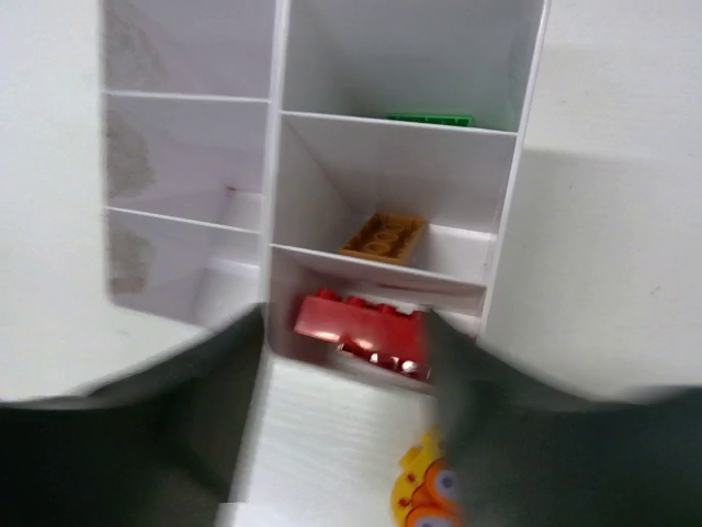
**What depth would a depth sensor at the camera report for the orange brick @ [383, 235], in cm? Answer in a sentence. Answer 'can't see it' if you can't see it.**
The orange brick @ [383, 235] appears at a camera distance of 23.9cm.

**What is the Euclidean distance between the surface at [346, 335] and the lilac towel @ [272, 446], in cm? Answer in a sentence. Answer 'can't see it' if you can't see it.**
can't see it

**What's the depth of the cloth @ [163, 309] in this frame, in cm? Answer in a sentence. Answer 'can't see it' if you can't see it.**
can't see it

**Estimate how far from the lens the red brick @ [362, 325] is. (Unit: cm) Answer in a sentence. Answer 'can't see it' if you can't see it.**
From where the picture was taken, the red brick @ [362, 325] is about 20.0cm away.

